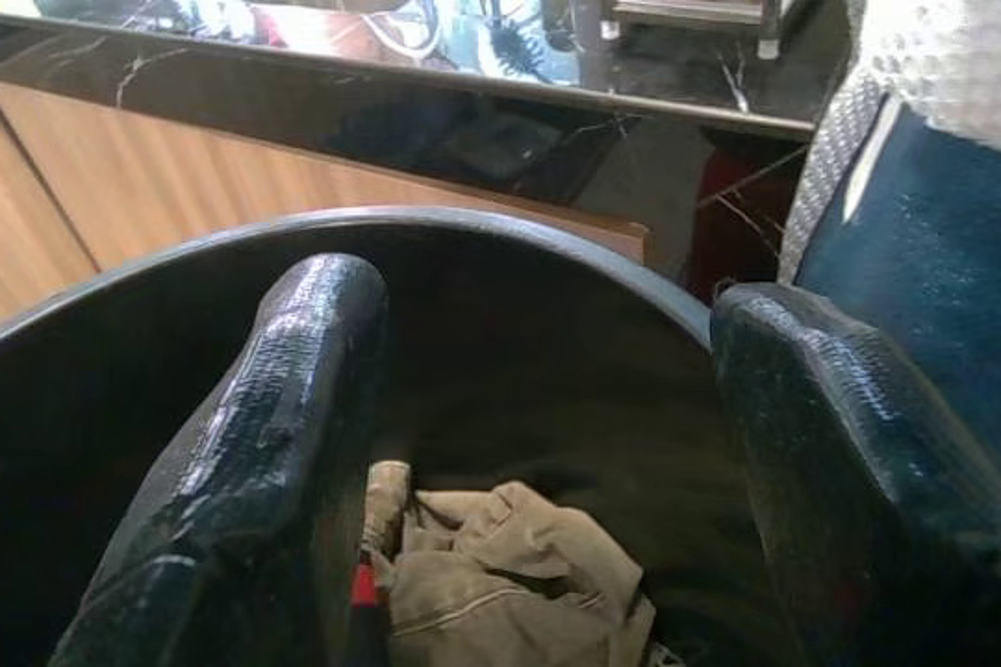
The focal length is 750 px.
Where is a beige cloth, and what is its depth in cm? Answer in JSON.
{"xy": [505, 578], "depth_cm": 28.9}
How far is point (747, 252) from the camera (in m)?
0.46
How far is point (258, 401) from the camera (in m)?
0.07
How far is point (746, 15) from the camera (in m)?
0.45
